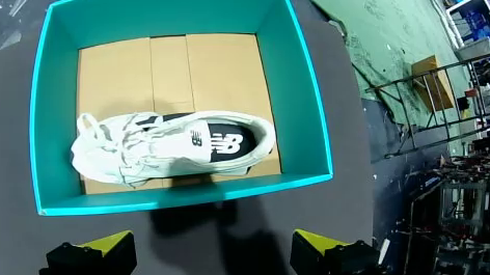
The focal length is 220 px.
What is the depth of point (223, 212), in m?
0.369
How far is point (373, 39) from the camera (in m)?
1.502
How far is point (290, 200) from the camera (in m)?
0.395
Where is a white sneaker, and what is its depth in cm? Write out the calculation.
Position in the image: (129, 149)
Opposite edges: (172, 116), (173, 176)
Span in the image = sqrt((173 - 172)^2 + (176 - 116)^2) = 60 px
Real span ≈ 7.5 cm
Depth = focal length * real span / span in the image = 220 * 7.5 / 60 = 27.5 cm
